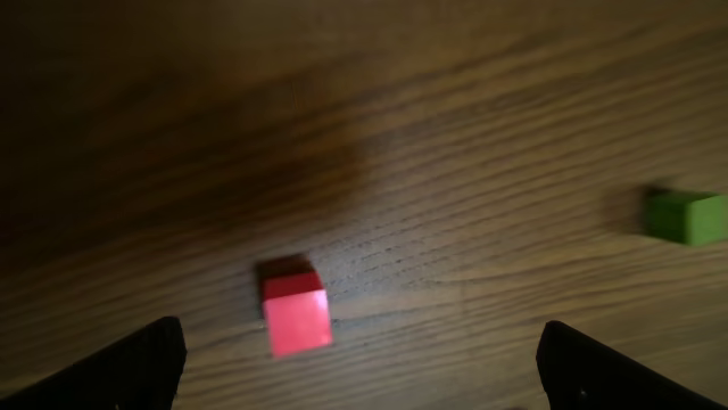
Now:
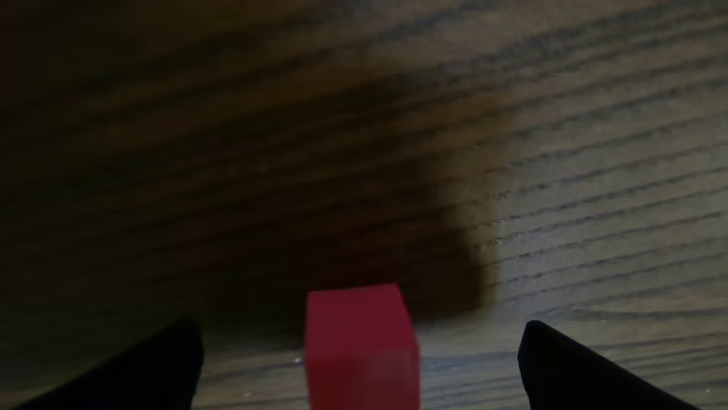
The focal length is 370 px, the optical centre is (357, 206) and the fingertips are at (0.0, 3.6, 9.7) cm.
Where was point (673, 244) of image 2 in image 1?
[472, 236]
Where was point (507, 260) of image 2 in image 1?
[379, 253]
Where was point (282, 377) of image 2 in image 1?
[253, 340]
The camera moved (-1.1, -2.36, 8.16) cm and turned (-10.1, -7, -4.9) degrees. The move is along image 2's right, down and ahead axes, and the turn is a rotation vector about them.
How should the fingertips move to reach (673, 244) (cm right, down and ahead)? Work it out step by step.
In image 1: (472, 236)
Lens distortion: small
With the camera's turn undone = (472, 236) rotated by (10.1, 7, 4.9) degrees = (523, 183)
Disparity in x = 523 − 673 = -150 px
Pixels from centre = 523 − 357 = 166 px
Depth = (focal length × move right − pixels from centre × move ahead) / disparity = (370 × (-1.1) − 166 × 8.16) / (-150) = (-407 − 1354.56) / (-150) = -1761.56 / (-150) = 11.7 cm
Right of the camera ≈ 10.2 cm
Down from the camera ≈ 1.2 cm
From the fingertips = (right, down, depth) − fingertips = (10.2, 1.2, 11.7) − (0.0, 3.6, 9.7) = (10.2, -2.4, 2.0) cm
Between the fingers? no
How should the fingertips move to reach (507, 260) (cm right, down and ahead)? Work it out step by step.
In image 1: (379, 253)
Lens distortion: small
With the camera's turn undone = (379, 253) rotated by (10.1, 7, 4.9) degrees = (423, 191)
Disparity in x = 423 − 507 = -84 px
Pixels from centre = 423 − 357 = 66 px
Depth = (focal length × move right − pixels from centre × move ahead) / disparity = (370 × (-1.1) − 66 × 8.16) / (-84) = (-407 − 538.56) / (-84) = -945.56 / (-84) = 11.3 cm
Right of the camera = (x − centre x) × depth / focal length = (507 − 357) × 11.3 / 370 = 4.6 cm
Down from the camera = (y − centre y) × depth / focal length = (260 − 206) × 11.3 / 370 = 1.6 cm
From the fingertips = (right, down, depth) − fingertips = (4.6, 1.6, 11.3) − (0.0, 3.6, 9.7) = (4.6, -2.0, 1.6) cm
Between the fingers? no
